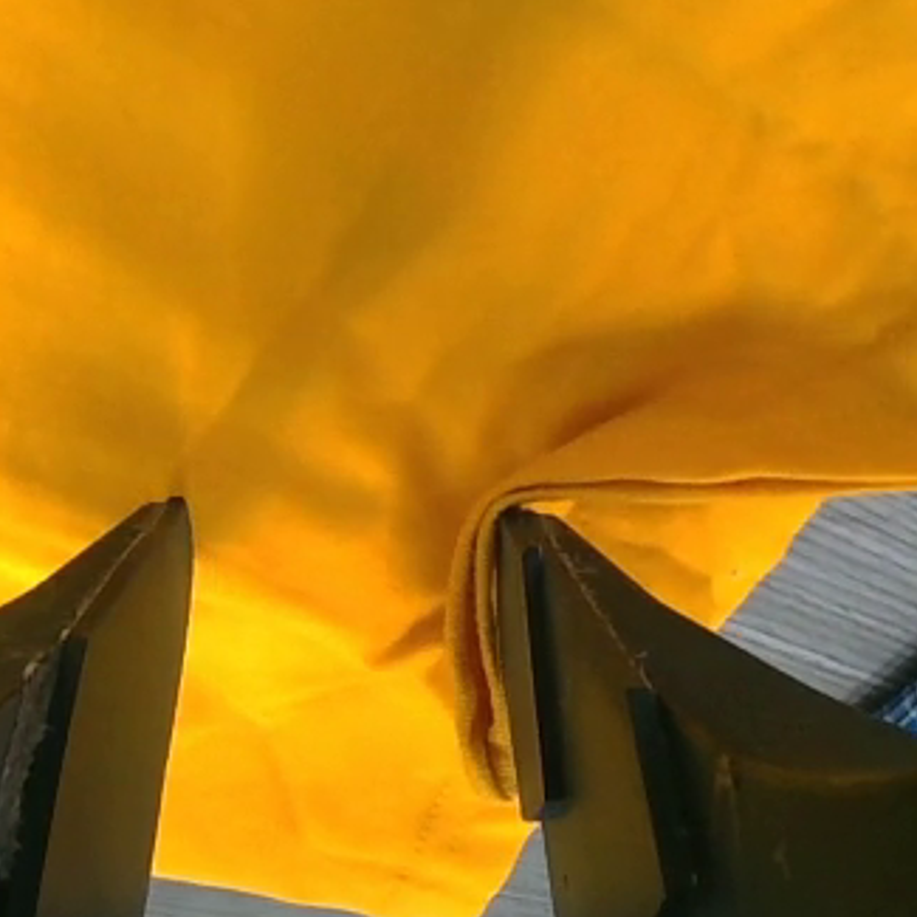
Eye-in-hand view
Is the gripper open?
Yes, there is a clear gap between its two fingers.
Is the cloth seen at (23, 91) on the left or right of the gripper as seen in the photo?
left
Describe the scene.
A large piece of bright yellow-orange fabric fills most of the view, with a folded edge draped over the tip of the right gripper finger. Two dark gripper fingers reach in from the bottom. A grey, finely striped surface shows at the lower right and along the bottom.
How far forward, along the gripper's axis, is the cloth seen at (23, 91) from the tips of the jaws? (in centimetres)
2.5
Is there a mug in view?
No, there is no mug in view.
